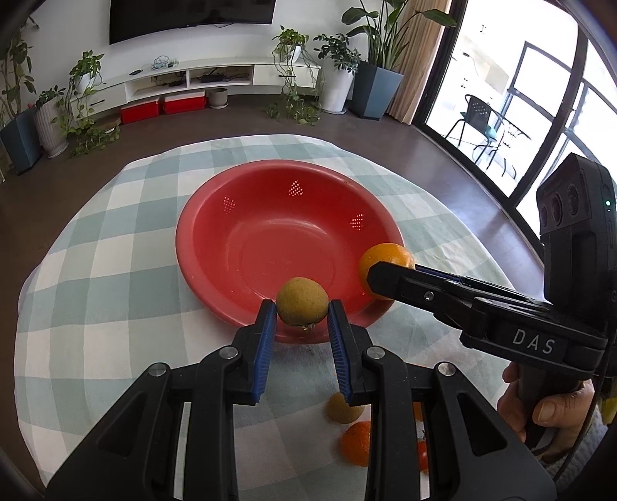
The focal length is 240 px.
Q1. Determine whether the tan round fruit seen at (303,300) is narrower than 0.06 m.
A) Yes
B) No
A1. A

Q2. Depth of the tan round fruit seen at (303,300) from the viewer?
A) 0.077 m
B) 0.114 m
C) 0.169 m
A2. B

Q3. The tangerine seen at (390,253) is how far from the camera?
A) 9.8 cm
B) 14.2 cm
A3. B

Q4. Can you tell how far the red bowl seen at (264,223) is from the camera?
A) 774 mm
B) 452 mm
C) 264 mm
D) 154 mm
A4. C

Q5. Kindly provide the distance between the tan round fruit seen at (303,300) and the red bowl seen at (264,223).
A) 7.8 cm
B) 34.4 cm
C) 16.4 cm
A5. C

